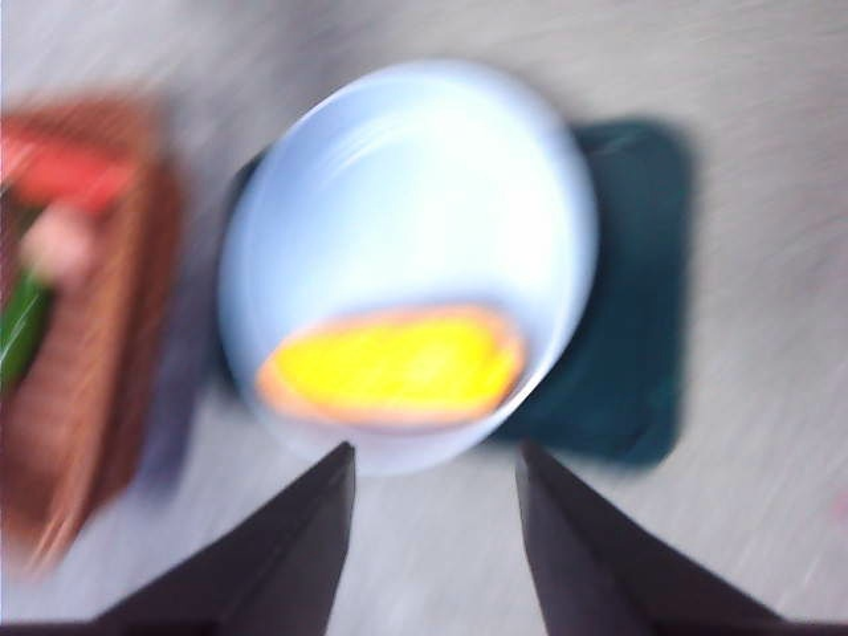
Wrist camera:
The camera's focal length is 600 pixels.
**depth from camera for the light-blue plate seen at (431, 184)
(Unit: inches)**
I'd say 12.6 in.

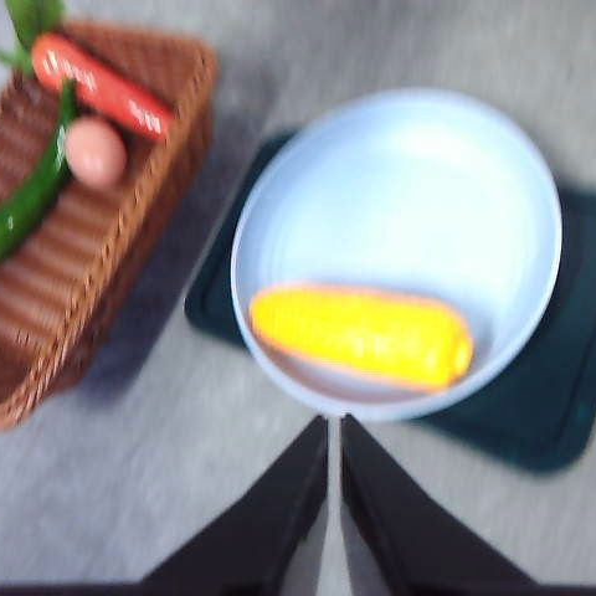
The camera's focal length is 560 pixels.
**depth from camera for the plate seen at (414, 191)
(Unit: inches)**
I'd say 14.6 in.

